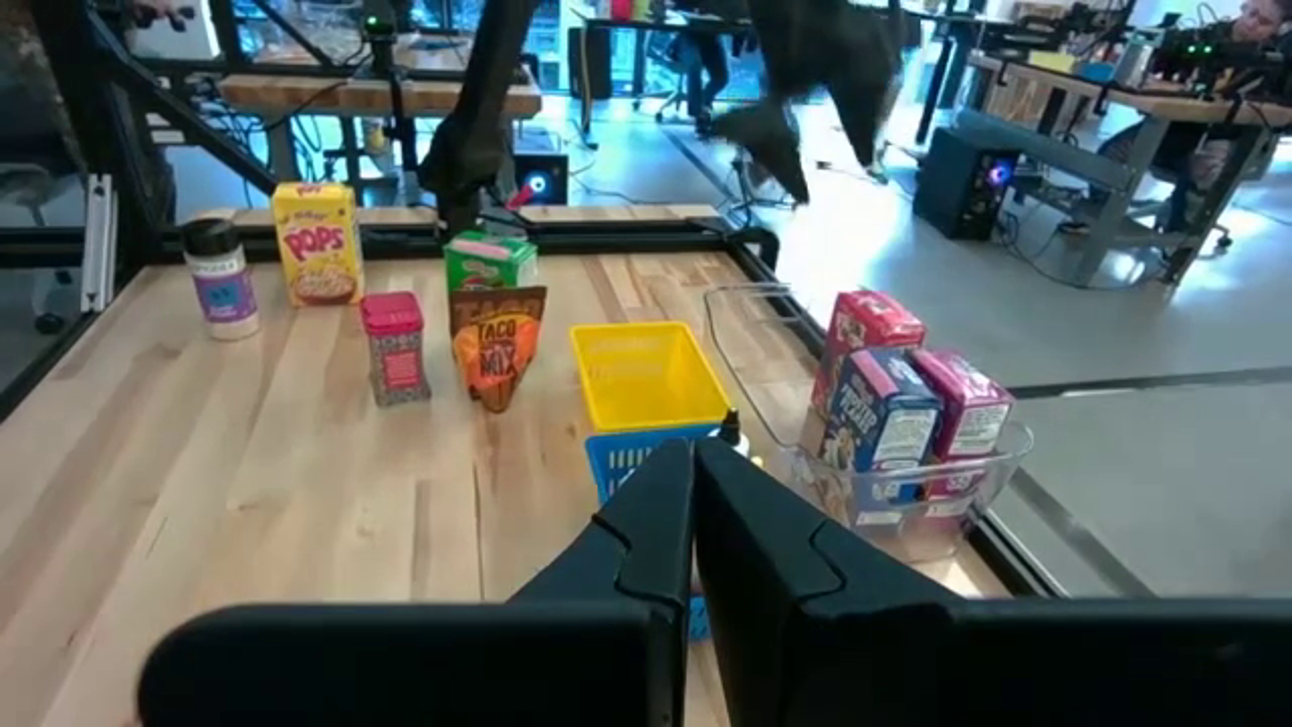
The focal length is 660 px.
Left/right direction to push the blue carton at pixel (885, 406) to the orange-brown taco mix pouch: left.
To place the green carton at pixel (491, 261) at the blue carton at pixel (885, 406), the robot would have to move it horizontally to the right in the image.
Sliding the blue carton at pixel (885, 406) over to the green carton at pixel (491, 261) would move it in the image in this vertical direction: up.
